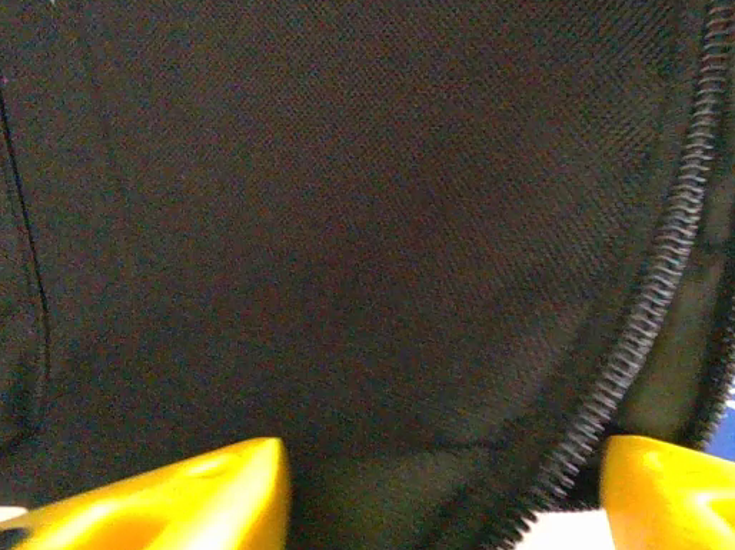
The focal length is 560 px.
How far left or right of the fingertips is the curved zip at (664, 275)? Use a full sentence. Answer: Measured sideways from the fingers, the position of the curved zip at (664, 275) is 3.3 cm right.
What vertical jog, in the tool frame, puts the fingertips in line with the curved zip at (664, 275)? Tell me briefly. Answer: Move 3.2 cm up.
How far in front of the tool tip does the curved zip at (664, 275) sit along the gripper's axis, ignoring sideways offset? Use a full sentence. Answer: For the fingertips to be even with the curved zip at (664, 275), the arm must advance 0.7 cm.
